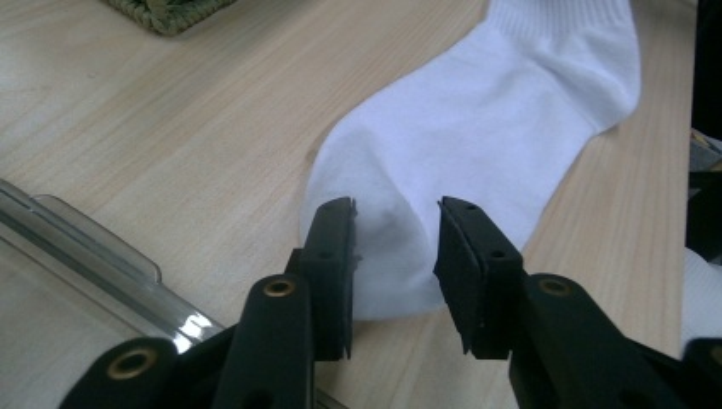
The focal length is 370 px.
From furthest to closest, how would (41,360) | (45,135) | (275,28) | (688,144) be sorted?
(688,144) → (275,28) → (45,135) → (41,360)

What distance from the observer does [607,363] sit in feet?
0.17

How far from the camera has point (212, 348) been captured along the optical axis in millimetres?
61

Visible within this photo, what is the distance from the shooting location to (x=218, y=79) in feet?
0.47

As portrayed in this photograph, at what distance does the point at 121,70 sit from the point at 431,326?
14.1 centimetres

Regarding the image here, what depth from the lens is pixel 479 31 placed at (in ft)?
0.64

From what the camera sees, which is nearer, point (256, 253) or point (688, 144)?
point (256, 253)

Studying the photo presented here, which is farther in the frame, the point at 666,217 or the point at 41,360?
the point at 666,217

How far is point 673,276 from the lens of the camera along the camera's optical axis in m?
0.15

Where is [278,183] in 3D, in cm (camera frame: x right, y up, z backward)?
(-2.9, 0.7, -12.9)

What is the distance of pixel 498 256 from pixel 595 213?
11.1 centimetres

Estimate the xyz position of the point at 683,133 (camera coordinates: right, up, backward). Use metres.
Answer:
(0.177, 0.039, -0.202)

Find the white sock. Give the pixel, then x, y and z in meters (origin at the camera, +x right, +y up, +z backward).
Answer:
(503, 128), at (0.063, 0.034, -0.163)

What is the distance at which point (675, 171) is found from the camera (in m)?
0.18

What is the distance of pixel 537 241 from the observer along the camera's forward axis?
140mm

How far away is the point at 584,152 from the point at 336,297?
0.16 meters

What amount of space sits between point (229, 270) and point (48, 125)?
78 mm

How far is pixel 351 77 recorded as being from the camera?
0.532 ft
